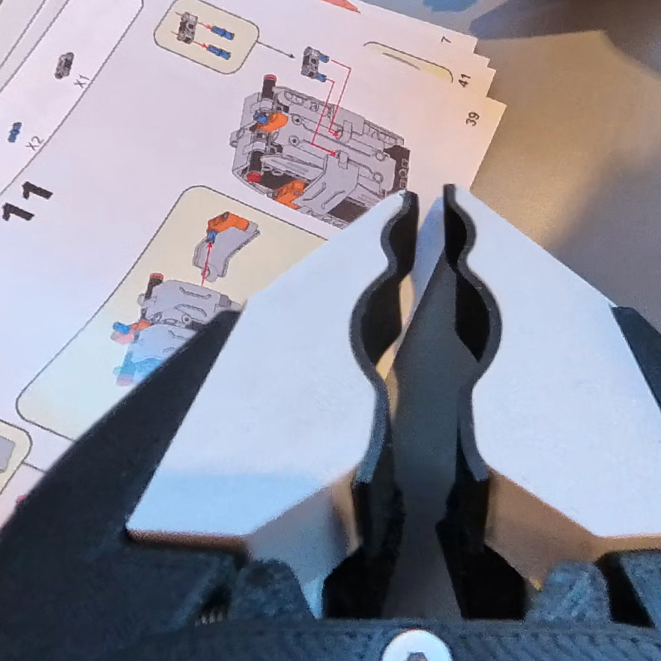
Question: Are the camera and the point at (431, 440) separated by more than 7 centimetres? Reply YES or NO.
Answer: YES

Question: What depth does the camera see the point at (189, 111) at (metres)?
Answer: about 0.161 metres

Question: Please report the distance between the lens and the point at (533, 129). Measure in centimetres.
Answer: about 15.4 centimetres

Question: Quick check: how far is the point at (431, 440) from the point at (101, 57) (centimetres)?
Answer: about 13.2 centimetres

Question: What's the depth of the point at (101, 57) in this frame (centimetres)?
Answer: about 16.6 centimetres

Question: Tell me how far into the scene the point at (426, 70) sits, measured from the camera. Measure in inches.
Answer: about 6.2 inches

